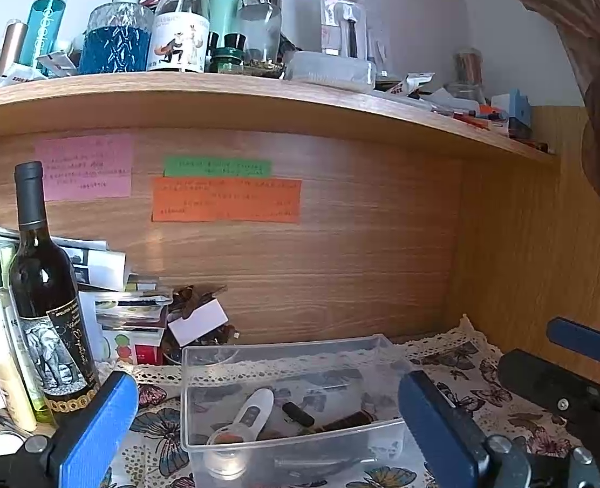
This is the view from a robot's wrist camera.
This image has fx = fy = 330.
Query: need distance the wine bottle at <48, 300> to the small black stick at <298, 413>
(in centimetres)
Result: Close to 28.9 centimetres.
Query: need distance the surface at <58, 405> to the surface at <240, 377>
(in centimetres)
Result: Close to 23.3 centimetres.
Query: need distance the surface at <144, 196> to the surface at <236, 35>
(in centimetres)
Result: Close to 23.8 centimetres.
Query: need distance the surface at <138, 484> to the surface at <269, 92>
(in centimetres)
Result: Close to 35.0 centimetres.
